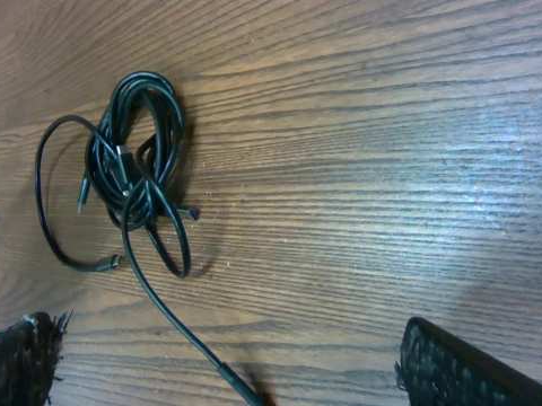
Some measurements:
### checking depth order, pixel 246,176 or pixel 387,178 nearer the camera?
pixel 387,178

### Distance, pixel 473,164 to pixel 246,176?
0.121 m

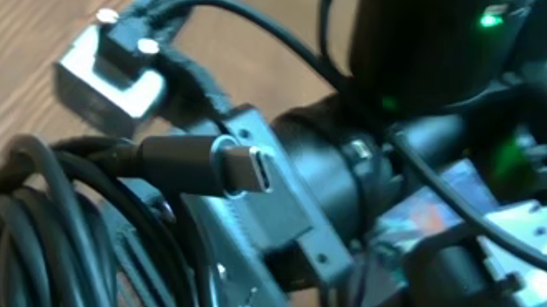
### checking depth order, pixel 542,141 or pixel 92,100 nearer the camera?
pixel 92,100

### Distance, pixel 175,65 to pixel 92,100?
0.034 m

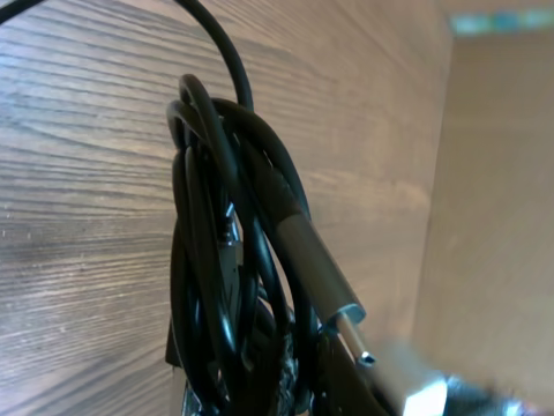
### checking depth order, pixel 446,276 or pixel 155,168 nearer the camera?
pixel 155,168

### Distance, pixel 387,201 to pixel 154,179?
0.468 m

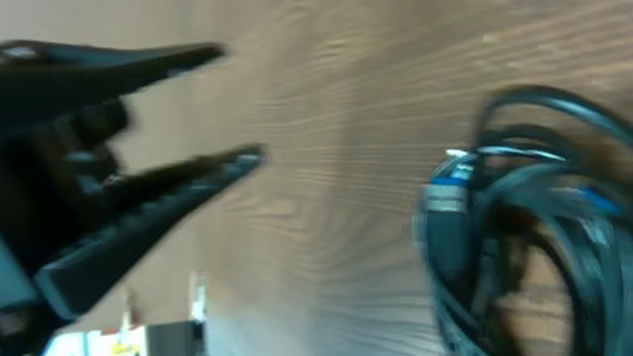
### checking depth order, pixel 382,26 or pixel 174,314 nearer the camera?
pixel 382,26

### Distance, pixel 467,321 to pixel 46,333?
0.152 m

